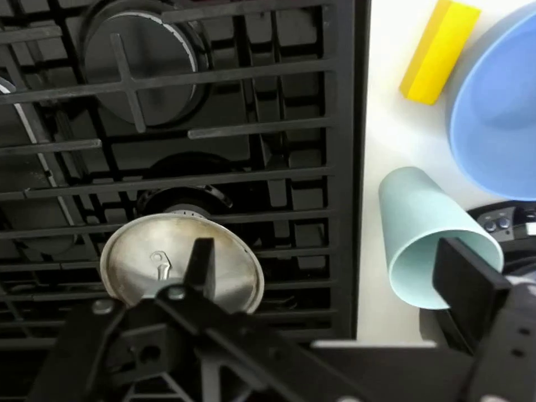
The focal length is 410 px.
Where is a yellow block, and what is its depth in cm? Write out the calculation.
Pixel: (440, 52)
Opposite edges: (419, 42), (457, 60)
Size in the image = √((457 − 419)² + (60 − 42)²) = 42 px
True size ≈ 3.7 cm
Distance = focal length × true size / size in the image = 410 × 3.7 / 42 = 36.1 cm
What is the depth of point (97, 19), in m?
0.368
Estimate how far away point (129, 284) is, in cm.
50.7
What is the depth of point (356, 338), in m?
0.583
